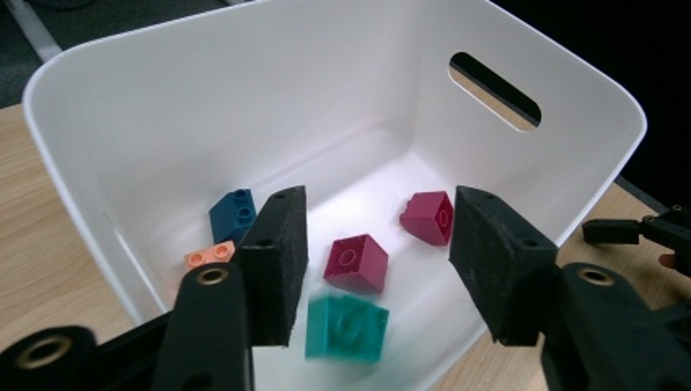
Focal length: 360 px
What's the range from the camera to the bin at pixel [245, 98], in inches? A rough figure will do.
9
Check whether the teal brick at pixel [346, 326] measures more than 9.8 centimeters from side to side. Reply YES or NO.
NO.
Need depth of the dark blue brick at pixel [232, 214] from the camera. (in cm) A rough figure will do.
24
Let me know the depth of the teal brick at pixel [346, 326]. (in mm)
215
